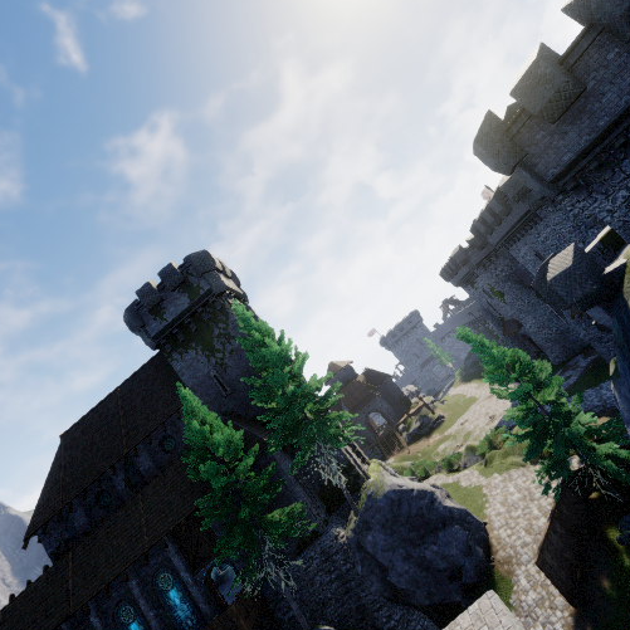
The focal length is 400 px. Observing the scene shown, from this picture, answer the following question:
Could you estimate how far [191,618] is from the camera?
24.4 meters

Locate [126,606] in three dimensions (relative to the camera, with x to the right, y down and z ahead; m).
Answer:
(-11.29, 17.22, 24.99)

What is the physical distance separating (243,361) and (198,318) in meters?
4.78

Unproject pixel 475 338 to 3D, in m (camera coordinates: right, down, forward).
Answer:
(8.65, 1.20, 22.25)

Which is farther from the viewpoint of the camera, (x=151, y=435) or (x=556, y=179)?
(x=151, y=435)

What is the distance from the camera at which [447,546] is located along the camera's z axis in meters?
21.3

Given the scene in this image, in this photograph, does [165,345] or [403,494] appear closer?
[403,494]

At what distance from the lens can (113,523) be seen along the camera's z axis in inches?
1058

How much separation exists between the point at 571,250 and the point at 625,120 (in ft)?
16.9

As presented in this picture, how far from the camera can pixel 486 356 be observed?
2223cm

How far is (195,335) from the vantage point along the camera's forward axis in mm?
29662

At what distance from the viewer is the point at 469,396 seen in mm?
64148

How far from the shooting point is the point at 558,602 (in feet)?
60.1

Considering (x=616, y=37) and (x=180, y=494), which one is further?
(x=180, y=494)

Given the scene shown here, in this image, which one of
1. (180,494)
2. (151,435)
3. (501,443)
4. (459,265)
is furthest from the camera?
(459,265)

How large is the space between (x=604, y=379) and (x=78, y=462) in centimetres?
4280

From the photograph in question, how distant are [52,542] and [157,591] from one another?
33.7 ft

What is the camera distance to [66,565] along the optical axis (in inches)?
1059

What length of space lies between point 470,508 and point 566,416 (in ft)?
32.5

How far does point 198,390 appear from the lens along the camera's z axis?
29112mm

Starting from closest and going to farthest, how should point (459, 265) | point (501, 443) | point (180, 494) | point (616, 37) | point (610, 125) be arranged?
point (616, 37)
point (610, 125)
point (180, 494)
point (501, 443)
point (459, 265)

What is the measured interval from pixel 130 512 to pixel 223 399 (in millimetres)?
8972

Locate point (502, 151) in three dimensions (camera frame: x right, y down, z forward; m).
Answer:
(7.08, -6.25, 15.09)
